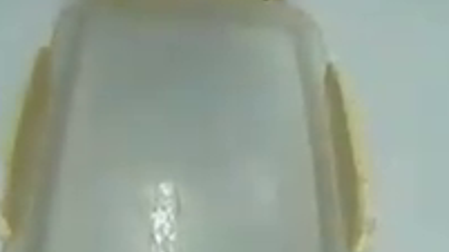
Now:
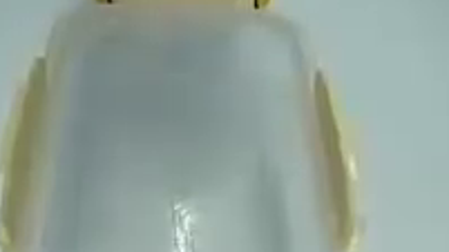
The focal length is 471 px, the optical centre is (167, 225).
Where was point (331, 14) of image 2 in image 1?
out of view
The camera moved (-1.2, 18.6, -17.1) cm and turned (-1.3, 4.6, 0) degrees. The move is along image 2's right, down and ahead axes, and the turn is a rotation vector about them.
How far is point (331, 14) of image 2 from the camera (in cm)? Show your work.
Same point in image 1: out of view, so can't triangulate
Depth ≈ 32.7 cm
